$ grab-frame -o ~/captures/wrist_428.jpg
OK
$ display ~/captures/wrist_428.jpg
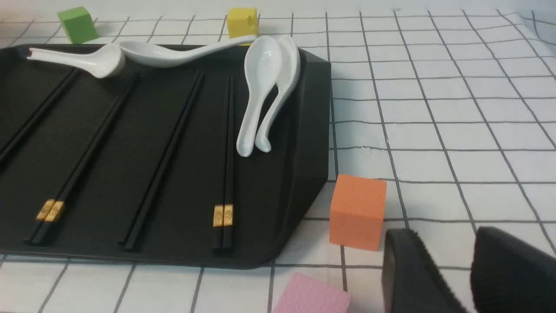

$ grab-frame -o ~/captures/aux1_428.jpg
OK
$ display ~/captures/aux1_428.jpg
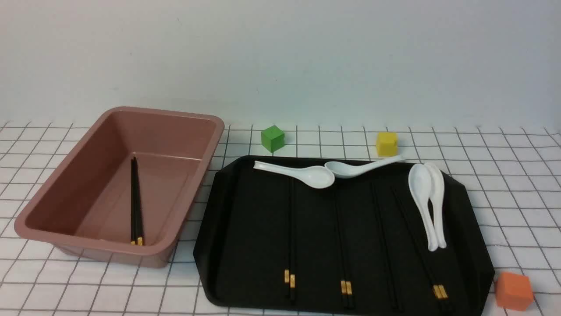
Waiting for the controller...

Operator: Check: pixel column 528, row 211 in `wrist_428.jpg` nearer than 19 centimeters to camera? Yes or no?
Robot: No
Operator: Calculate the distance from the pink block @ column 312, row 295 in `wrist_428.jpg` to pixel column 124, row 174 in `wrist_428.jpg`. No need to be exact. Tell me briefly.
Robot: 22 centimeters or so.
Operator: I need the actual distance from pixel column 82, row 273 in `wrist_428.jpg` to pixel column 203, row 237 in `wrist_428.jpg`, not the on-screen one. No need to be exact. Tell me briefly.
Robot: I get 9 centimeters.
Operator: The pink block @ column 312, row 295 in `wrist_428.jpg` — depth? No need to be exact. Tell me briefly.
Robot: Depth: 22 centimeters.
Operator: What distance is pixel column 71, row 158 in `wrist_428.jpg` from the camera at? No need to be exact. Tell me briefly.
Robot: Around 37 centimeters.
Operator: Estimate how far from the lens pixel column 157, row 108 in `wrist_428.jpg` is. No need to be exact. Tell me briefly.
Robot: About 43 centimeters from the camera.
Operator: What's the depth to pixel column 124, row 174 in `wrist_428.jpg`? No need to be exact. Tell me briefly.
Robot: About 35 centimeters from the camera.
